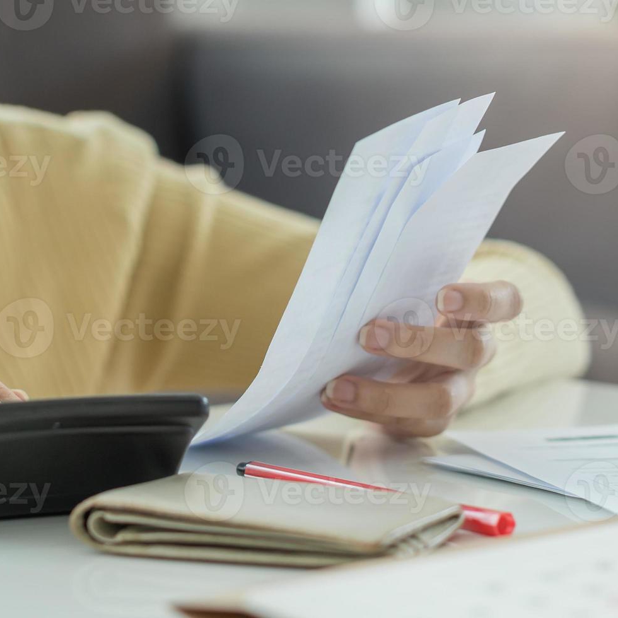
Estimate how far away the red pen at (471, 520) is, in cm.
127.9
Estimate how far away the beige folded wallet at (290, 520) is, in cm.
125.1
